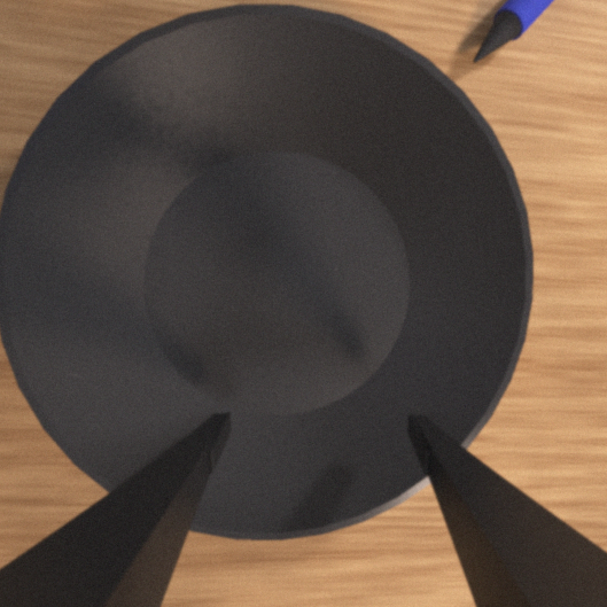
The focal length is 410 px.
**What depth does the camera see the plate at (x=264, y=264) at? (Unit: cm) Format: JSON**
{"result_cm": 15.5}

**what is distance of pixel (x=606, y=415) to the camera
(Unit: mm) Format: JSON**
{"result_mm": 185}

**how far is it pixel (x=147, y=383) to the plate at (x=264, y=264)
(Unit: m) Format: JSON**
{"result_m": 0.062}

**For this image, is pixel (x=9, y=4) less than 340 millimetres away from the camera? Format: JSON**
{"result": true}

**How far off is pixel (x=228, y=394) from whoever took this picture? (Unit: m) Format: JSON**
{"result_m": 0.161}

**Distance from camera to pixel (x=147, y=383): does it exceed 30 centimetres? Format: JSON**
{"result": false}

